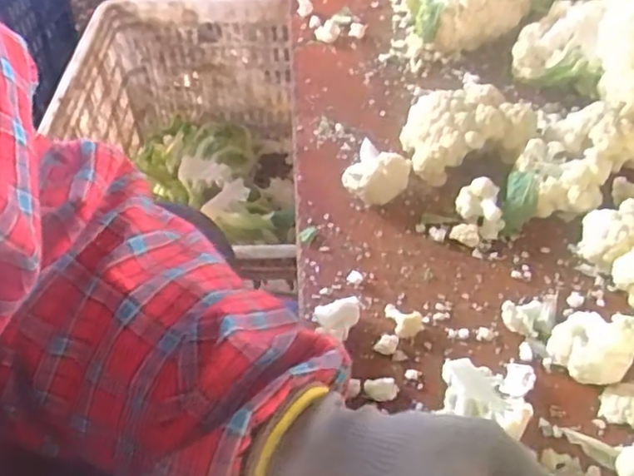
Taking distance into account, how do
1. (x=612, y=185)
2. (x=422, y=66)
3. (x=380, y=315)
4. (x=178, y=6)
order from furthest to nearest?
(x=178, y=6)
(x=422, y=66)
(x=612, y=185)
(x=380, y=315)

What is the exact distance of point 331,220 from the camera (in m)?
0.52

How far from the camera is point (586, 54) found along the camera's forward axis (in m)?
0.59

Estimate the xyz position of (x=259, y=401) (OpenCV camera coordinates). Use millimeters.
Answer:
(-20, 57, 226)

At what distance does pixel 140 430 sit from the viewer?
0.26 metres

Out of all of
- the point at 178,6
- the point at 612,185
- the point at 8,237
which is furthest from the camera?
the point at 178,6

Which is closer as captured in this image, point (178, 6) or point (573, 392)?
point (573, 392)

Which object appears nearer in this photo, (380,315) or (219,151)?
(380,315)

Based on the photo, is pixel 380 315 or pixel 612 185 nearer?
pixel 380 315

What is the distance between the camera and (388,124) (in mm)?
612

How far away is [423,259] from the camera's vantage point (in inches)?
19.36

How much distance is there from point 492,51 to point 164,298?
0.54 meters

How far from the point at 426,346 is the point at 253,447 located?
231 mm

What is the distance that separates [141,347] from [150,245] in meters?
0.05

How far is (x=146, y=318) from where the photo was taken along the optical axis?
264mm

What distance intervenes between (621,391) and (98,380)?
307 millimetres

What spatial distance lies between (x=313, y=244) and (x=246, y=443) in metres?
0.29

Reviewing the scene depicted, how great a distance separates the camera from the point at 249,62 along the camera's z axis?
1.02m

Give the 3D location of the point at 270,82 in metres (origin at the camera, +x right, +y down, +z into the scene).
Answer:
(-0.075, -0.252, 1.049)

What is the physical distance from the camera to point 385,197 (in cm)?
51.6

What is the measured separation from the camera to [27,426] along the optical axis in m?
0.29

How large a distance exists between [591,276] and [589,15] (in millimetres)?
276

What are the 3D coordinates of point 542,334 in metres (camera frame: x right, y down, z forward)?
(0.152, 0.065, 0.435)
